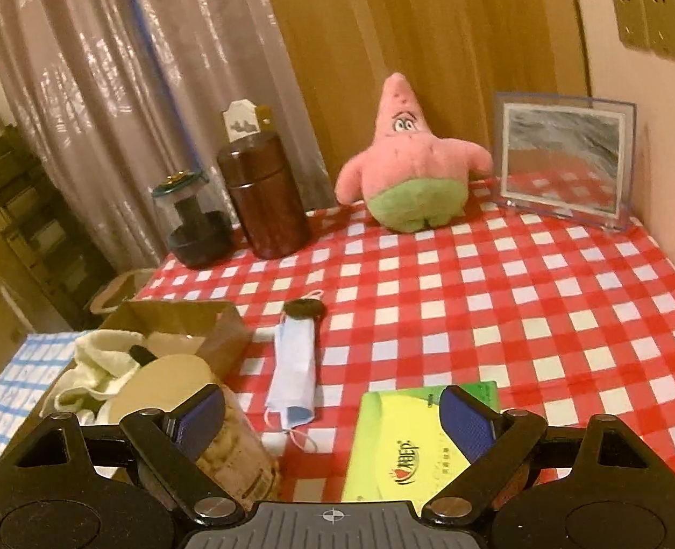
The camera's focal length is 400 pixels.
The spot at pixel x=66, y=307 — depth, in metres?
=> approximately 1.865 m
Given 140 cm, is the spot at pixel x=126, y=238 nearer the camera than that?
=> no
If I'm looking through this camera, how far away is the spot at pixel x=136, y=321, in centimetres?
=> approximately 55.8 cm
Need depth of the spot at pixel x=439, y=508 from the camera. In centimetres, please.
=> approximately 5.4 cm
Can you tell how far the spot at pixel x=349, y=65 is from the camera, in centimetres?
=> approximately 60.3 cm
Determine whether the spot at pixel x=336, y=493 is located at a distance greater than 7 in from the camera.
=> yes
